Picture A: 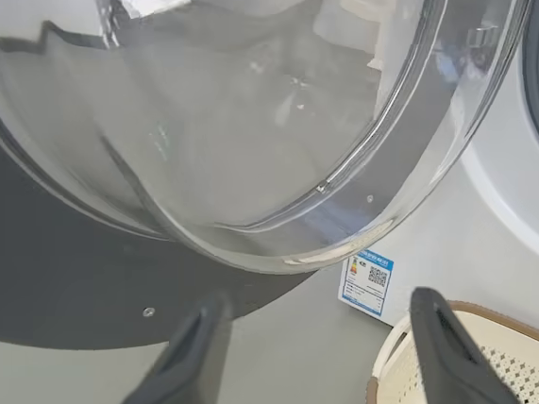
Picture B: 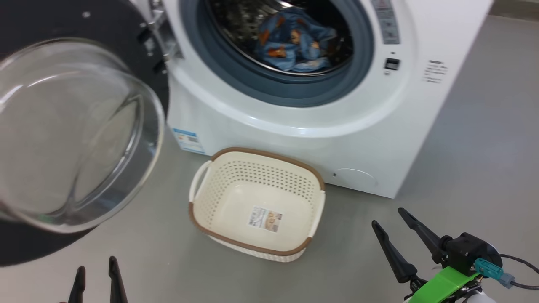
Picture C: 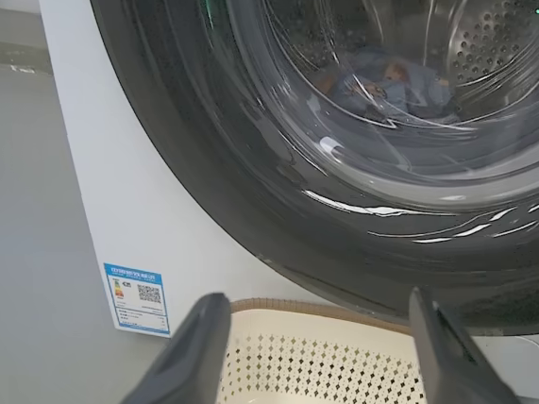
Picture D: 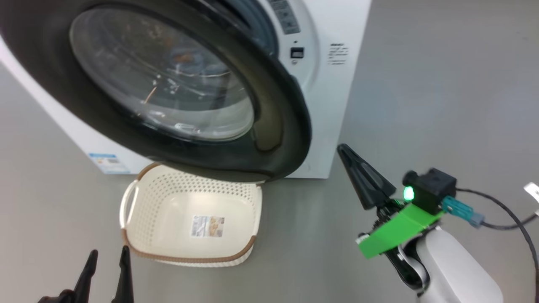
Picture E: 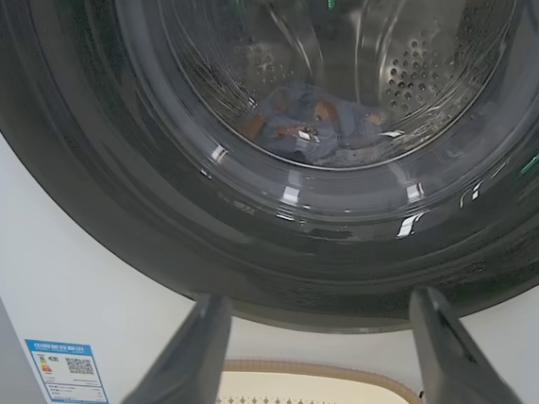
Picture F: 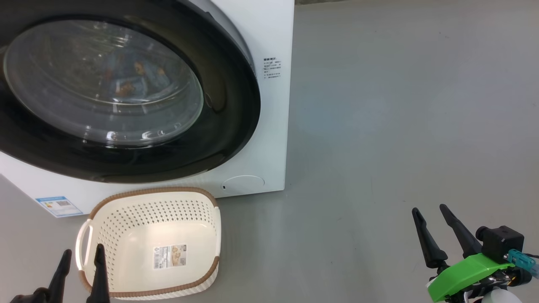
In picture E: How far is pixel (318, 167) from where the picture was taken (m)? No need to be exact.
About 0.38 meters.
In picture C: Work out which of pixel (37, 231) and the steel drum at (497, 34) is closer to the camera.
The steel drum at (497, 34) is closer.
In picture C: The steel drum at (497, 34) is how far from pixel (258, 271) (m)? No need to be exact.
Close to 0.32 meters.
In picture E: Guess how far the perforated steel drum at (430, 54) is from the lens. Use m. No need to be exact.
The depth is 0.32 meters.
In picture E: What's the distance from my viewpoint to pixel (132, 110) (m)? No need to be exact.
Somewhere near 0.36 meters.
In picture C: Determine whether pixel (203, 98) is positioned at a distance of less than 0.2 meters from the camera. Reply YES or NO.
NO.
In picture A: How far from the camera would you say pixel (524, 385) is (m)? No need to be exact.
It's about 0.51 meters away.
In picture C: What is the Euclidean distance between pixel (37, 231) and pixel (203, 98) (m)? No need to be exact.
Close to 0.53 meters.
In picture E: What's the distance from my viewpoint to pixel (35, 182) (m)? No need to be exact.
Depth: 0.40 meters.
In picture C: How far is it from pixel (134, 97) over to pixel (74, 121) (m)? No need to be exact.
Best guess: 0.09 meters.
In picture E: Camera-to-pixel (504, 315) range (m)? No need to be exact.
Its depth is about 0.43 meters.
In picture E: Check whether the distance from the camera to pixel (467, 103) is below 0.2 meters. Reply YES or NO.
NO.
